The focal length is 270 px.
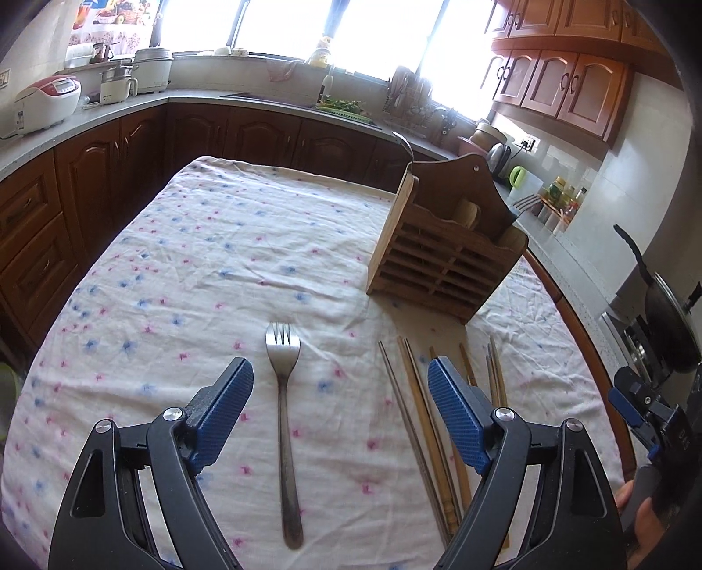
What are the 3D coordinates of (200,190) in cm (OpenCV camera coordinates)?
(-21.7, -15.4, 37.2)

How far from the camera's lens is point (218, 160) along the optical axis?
1.481 feet

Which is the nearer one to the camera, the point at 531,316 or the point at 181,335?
the point at 181,335

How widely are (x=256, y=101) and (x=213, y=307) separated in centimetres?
114.7

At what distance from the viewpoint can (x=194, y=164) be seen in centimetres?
42.2

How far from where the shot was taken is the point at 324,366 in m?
0.220

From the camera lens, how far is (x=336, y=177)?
48.50 inches

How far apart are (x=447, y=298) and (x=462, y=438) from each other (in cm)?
24.3

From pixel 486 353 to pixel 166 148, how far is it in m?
1.537

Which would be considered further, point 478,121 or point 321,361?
point 478,121

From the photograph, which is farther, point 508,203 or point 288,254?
point 508,203

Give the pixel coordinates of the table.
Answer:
(198, 263)

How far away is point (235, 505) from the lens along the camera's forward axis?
0.121 meters

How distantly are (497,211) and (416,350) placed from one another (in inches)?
7.57

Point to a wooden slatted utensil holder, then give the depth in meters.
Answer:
(443,259), 0.266 meters

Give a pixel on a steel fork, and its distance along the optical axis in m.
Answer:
[284, 421], 0.176 m

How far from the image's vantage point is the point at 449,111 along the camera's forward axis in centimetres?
125.8

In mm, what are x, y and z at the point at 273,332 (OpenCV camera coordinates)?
(-55, 38, 223)

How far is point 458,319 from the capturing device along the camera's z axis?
0.322m

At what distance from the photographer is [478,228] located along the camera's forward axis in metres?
0.286
